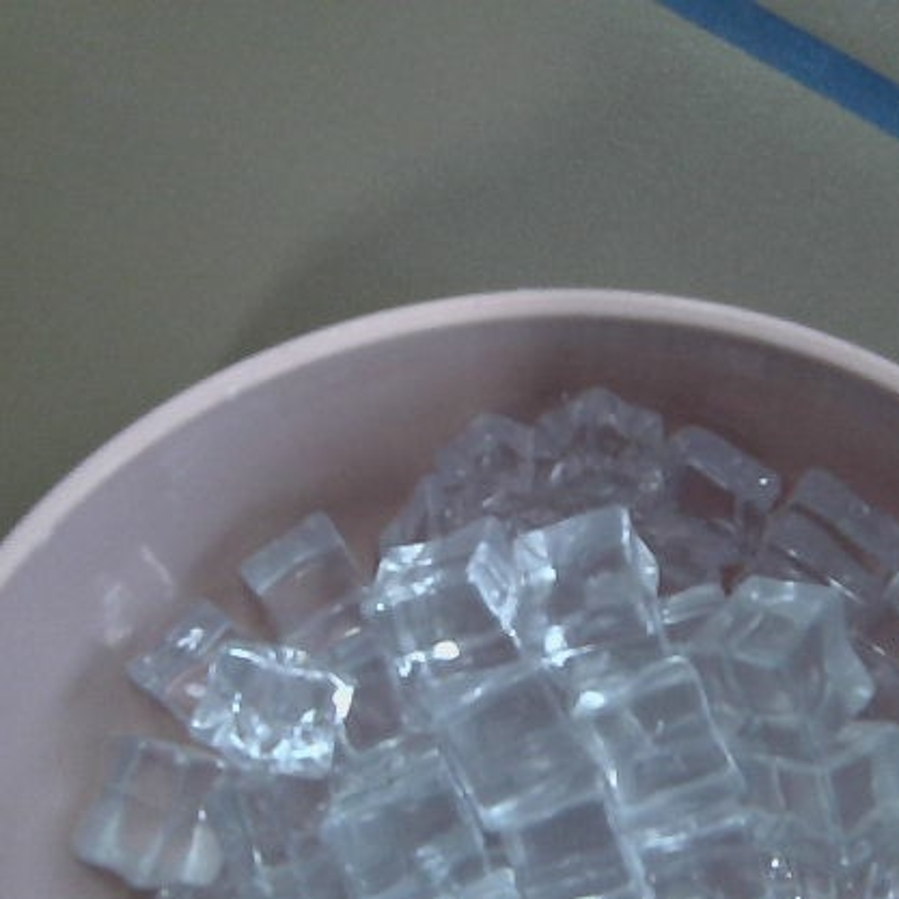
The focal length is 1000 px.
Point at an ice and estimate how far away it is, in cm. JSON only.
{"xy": [145, 831], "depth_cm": 18.6}
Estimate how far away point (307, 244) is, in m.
0.223
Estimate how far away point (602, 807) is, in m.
0.177
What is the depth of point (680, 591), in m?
0.183
